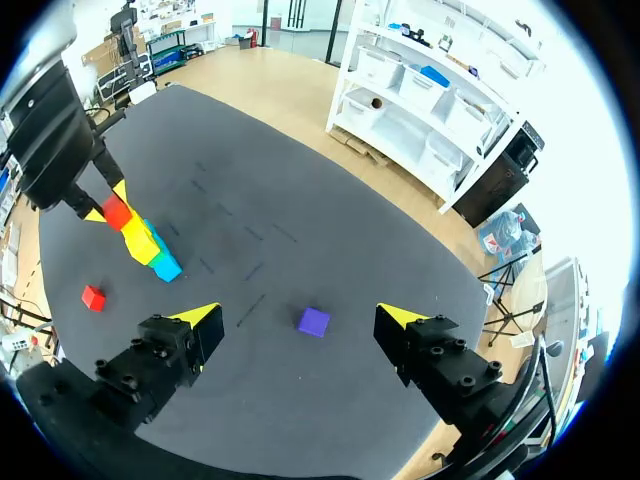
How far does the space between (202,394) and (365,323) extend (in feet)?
0.813

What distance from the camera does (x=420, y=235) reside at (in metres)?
0.352

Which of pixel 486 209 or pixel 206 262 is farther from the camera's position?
pixel 486 209

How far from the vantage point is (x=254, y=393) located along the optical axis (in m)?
0.207

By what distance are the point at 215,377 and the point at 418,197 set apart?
156.7 centimetres

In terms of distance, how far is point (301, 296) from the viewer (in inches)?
10.93

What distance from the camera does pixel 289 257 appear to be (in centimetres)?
30.2

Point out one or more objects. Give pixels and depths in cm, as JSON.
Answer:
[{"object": "table", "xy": [330, 231], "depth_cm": 33.0}, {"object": "purple cube", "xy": [313, 320], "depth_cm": 23.5}]

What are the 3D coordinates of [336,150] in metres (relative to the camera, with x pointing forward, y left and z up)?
(1.486, -0.219, 0.618)

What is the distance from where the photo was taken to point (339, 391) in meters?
0.221

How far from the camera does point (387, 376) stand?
235 millimetres

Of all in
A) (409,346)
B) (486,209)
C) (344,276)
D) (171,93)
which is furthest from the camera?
(486,209)

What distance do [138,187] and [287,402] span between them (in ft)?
1.492

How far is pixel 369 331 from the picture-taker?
0.868 feet

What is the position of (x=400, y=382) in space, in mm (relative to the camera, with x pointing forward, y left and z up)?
(230, -137, -219)

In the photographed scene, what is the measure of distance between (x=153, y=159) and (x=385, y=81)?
130.7 centimetres

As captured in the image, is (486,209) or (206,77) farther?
(206,77)

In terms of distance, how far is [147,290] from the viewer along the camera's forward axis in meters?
0.241
